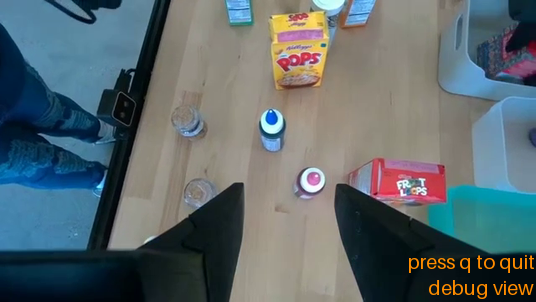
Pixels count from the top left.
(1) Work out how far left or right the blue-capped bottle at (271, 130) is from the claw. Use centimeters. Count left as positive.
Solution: +0.5
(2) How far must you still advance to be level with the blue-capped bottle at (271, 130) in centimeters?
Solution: 22.1
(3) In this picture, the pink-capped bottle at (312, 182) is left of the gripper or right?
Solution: right
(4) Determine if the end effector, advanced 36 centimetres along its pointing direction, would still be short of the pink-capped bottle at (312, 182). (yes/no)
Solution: no
